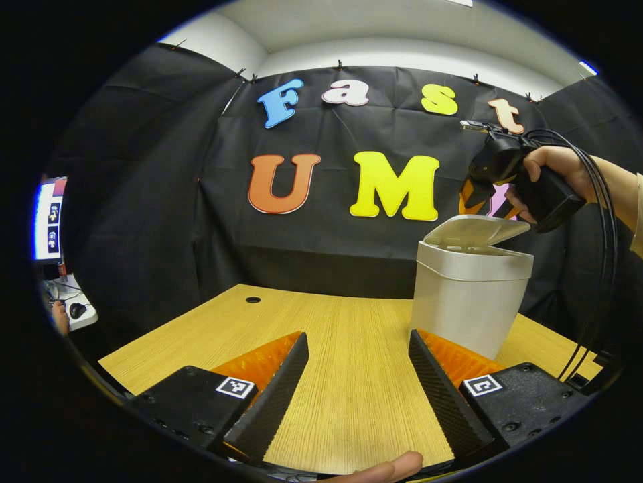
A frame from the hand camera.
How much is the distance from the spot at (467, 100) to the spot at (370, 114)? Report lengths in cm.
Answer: 50.8cm
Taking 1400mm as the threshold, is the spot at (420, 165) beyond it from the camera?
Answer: no
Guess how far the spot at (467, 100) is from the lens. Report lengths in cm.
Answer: 61.6cm
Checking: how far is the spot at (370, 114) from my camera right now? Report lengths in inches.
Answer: 28.8in
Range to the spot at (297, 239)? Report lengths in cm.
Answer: 76.9cm
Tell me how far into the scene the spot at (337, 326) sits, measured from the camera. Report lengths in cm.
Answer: 49.3cm
